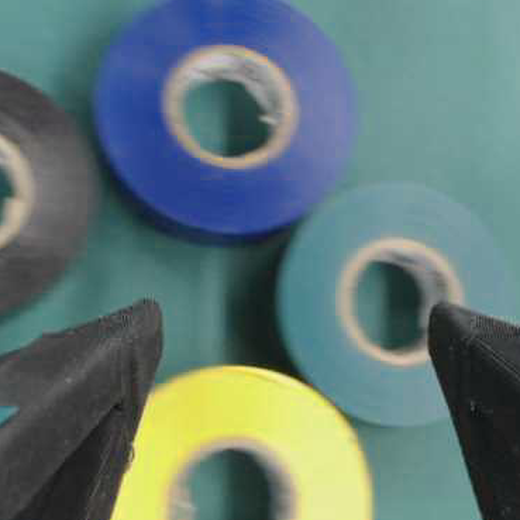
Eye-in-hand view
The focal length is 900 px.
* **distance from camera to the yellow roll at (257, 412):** 24.0 centimeters
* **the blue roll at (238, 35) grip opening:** 7.3 centimeters
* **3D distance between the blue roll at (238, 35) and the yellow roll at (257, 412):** 11.0 centimeters
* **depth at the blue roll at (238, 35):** 26.2 centimeters
